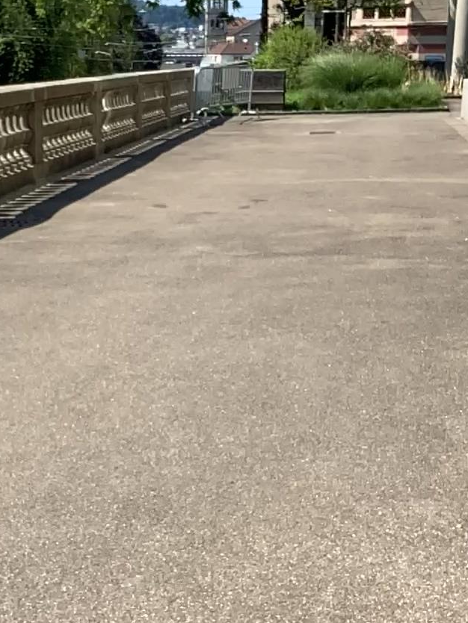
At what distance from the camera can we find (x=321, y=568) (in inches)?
136

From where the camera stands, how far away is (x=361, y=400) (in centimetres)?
497

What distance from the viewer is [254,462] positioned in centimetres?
431

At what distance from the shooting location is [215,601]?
326cm

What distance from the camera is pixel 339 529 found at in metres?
3.73

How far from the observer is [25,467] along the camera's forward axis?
13.8ft
